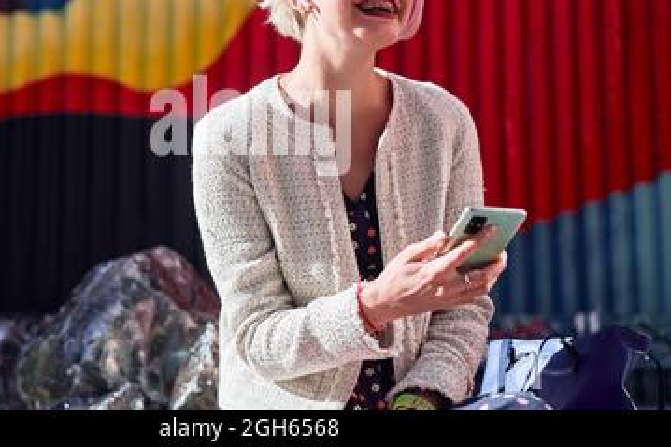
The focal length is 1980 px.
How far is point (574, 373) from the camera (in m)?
2.38
